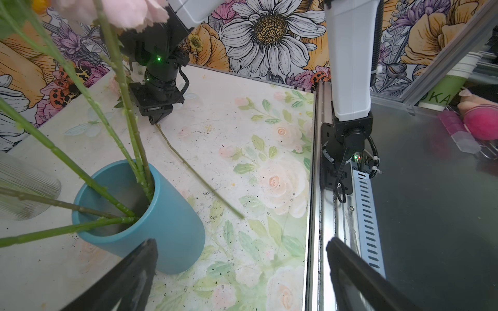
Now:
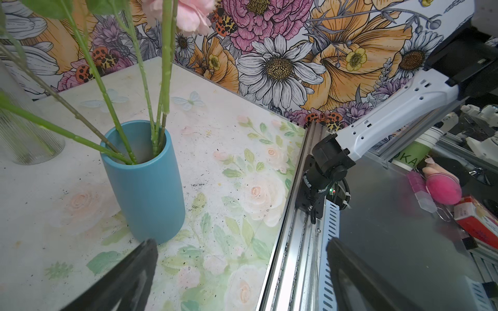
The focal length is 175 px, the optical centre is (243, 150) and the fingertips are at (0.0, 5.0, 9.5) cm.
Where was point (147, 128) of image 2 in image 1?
[127, 170]
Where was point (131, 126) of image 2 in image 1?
[106, 174]
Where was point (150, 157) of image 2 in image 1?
[145, 200]
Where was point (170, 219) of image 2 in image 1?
[190, 239]
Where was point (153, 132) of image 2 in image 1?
[137, 172]
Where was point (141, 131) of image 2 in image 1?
[121, 176]
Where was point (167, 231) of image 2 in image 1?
[191, 254]
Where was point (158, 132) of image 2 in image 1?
[143, 171]
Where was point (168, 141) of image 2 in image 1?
[156, 177]
